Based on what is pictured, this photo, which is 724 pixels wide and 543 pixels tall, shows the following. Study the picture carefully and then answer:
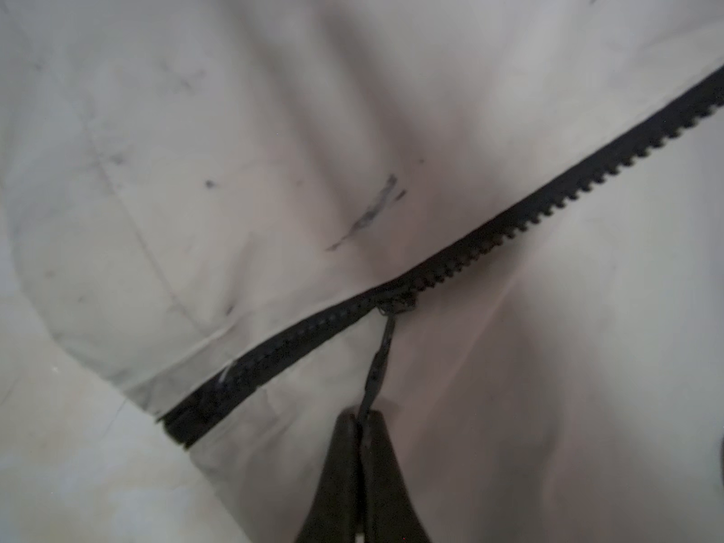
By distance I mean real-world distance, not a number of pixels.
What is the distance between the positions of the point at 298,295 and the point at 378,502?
54 millimetres

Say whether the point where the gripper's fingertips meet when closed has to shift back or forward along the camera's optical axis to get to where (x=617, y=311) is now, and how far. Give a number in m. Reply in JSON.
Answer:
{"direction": "forward", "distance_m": 0.021}

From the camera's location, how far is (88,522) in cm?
9.0

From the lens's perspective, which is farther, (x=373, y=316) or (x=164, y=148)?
(x=373, y=316)

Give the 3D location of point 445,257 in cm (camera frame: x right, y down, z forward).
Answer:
(2.9, -0.5, 10.9)

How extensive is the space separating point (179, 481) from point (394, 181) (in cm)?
11.2

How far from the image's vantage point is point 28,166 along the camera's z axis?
0.070 metres

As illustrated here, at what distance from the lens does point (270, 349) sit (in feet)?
0.311

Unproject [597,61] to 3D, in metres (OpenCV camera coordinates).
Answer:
(0.082, -0.069, 0.107)

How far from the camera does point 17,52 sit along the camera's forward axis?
0.228ft

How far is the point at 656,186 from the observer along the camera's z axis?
11.4 cm

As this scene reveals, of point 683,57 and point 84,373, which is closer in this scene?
point 84,373

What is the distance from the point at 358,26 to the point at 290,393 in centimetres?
11.3

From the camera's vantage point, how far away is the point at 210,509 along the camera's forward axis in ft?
0.317

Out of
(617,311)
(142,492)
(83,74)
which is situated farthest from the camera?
(617,311)

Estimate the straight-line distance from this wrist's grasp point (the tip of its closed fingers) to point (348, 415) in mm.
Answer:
12

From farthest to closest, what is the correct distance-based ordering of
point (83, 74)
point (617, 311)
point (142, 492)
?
1. point (617, 311)
2. point (142, 492)
3. point (83, 74)

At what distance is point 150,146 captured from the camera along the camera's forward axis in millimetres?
74

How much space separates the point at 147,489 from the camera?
92 mm

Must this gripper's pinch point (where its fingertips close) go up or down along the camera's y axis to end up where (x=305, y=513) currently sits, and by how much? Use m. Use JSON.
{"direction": "down", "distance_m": 0.025}

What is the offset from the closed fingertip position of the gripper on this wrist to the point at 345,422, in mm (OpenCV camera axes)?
(-3, -9, -7)

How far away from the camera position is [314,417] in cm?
10.0

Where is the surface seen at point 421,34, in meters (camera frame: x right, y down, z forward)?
(0.020, -0.075, 0.103)

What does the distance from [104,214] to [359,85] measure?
0.080 m

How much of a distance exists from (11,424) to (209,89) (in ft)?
0.334

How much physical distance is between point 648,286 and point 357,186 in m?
0.116

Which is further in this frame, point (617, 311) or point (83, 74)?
point (617, 311)
